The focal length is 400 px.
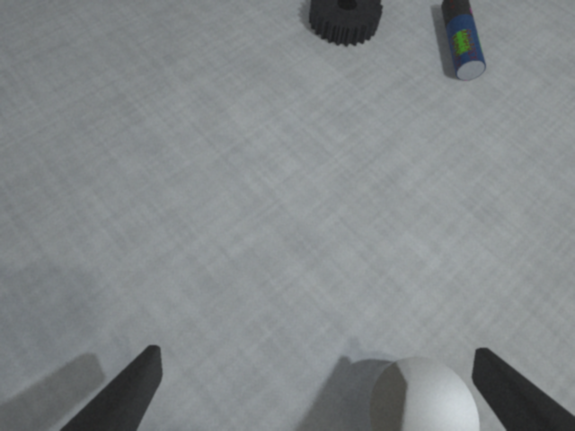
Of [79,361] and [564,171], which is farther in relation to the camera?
[564,171]

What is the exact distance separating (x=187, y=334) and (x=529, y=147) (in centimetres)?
22.6

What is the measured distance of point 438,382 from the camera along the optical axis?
0.529 feet

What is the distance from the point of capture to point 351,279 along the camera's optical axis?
0.203 m

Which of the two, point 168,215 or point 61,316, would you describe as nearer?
point 61,316

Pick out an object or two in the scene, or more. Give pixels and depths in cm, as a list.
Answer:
- gear [345, 21]: 26.3 cm
- battery [463, 39]: 25.9 cm

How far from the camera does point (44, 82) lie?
0.246 m

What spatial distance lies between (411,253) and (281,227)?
2.75 inches

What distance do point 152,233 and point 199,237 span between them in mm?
25

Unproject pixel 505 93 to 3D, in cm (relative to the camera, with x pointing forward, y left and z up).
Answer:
(26.4, -14.4, 8.0)

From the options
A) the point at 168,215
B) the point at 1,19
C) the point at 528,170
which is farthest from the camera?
the point at 1,19

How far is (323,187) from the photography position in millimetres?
226

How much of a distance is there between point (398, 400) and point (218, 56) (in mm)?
225

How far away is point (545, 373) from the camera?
189 millimetres

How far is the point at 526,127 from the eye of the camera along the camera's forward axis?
253 mm

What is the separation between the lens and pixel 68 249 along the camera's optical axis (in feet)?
0.662

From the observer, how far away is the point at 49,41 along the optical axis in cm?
26.0

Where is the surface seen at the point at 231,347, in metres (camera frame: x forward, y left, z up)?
(0.186, 0.026, -0.061)
